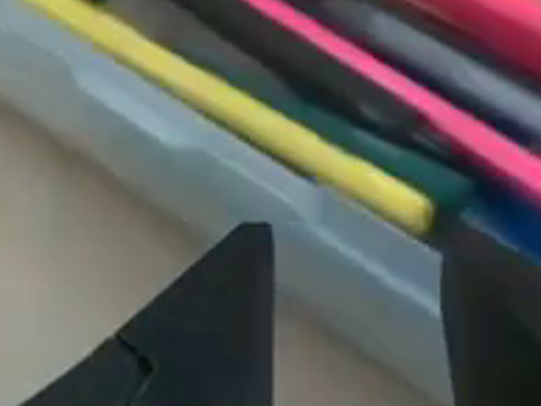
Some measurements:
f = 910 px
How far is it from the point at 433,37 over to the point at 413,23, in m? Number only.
0.006

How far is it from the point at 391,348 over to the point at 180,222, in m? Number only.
0.049

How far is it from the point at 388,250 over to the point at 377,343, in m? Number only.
0.026

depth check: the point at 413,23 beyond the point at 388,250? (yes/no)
yes

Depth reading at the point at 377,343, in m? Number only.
0.169

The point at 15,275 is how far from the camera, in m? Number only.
0.172

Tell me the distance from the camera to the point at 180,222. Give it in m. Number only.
0.186

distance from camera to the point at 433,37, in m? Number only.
0.207

